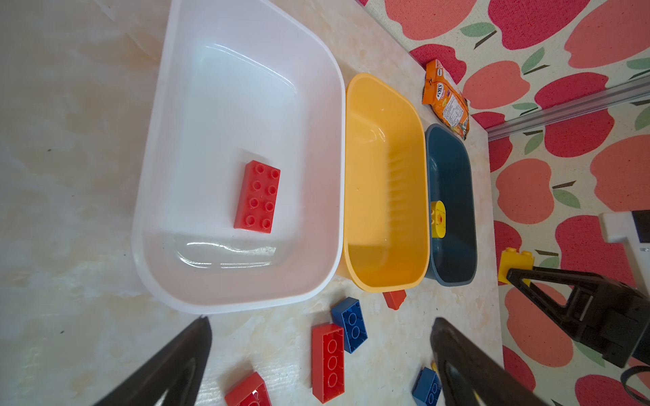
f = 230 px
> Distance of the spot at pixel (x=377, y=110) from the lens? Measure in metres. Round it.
~0.34 m
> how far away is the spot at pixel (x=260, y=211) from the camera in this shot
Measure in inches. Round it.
~9 in
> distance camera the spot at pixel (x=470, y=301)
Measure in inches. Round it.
~21 in
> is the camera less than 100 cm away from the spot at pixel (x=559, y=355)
Yep
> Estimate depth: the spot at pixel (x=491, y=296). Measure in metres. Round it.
~0.60 m
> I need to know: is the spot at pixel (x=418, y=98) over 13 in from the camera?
Yep
